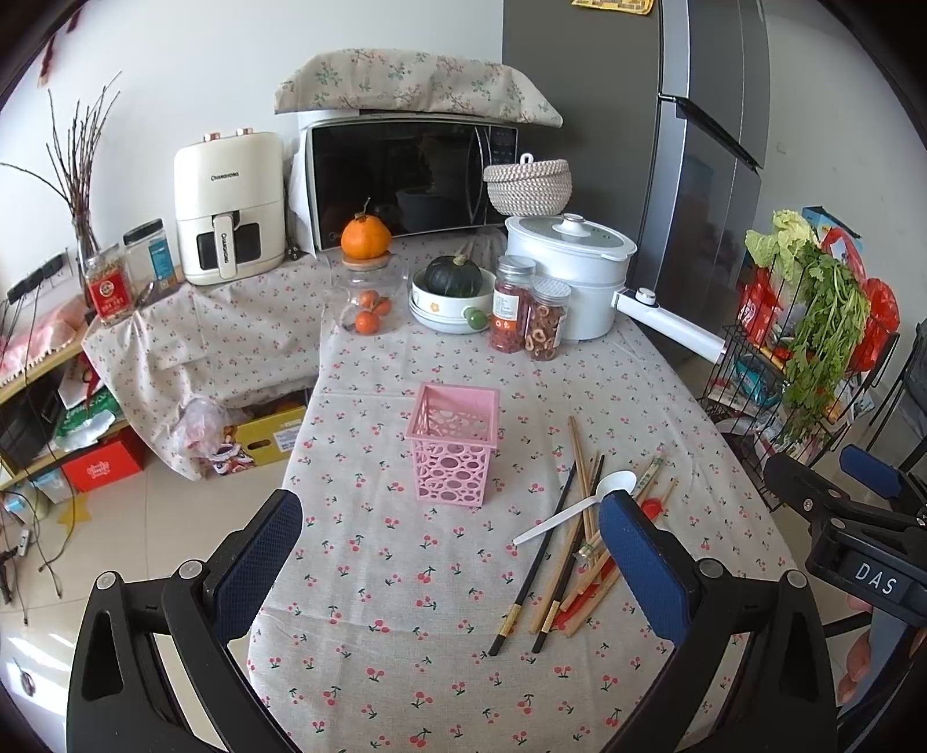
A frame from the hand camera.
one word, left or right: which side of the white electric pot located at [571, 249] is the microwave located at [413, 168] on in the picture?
left
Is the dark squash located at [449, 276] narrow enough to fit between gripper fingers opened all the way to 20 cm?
Yes.
